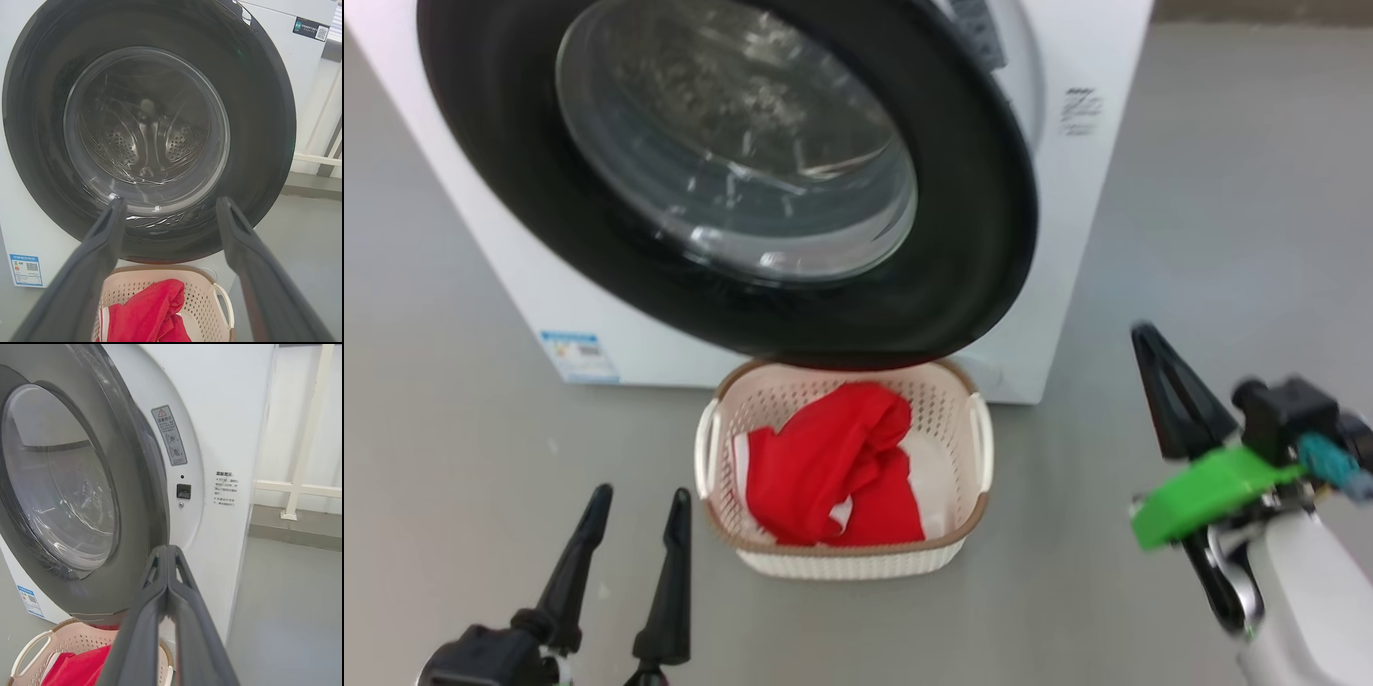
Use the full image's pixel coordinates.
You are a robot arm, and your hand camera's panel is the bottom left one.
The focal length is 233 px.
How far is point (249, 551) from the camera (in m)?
1.07
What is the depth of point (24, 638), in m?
0.70
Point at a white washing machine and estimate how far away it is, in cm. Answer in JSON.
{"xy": [231, 406], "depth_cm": 27.2}
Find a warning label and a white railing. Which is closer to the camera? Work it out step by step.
Warning label: at (169, 434), depth ≈ 33.4 cm
White railing: at (307, 429), depth ≈ 100.9 cm
Comparison: 33.4 < 100.9
Closer: warning label
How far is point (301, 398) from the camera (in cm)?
103.2
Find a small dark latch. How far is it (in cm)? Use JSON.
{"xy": [183, 491], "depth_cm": 36.2}
